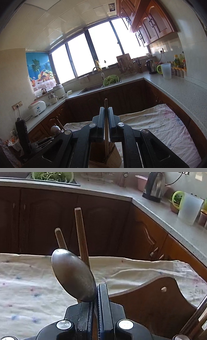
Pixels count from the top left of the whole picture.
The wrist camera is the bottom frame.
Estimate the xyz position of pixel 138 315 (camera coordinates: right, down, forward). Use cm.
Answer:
(4.0, 6.7, 19.5)

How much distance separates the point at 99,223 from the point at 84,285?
3.726 ft

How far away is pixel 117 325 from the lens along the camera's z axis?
0.080 m

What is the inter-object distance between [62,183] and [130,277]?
850mm

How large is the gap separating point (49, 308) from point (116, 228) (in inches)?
39.31

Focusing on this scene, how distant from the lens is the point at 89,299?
0.340ft

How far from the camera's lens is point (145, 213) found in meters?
1.005

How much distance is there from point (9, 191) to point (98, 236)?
0.662m

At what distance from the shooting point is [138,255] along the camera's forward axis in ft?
3.507

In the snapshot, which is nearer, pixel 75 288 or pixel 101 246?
pixel 75 288

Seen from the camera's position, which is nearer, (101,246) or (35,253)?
(35,253)

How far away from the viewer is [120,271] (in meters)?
0.468

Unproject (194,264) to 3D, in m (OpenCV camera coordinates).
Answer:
(0.358, 0.038, 0.655)

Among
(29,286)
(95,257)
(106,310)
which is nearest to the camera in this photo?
(106,310)

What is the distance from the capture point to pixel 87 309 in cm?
9.7

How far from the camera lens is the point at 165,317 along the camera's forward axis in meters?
0.199

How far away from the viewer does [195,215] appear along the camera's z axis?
3.071ft
